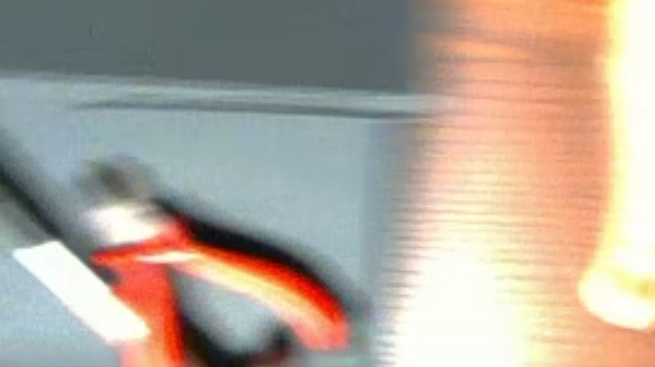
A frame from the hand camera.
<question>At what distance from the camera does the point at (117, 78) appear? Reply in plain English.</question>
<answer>About 185 mm from the camera.</answer>
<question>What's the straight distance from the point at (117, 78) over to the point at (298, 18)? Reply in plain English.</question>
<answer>About 45 mm apart.</answer>
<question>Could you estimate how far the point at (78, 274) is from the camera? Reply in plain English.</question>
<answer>The camera is 291 mm from the point at (78, 274).</answer>
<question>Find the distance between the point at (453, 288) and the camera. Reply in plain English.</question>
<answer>Roughly 294 mm from the viewpoint.</answer>
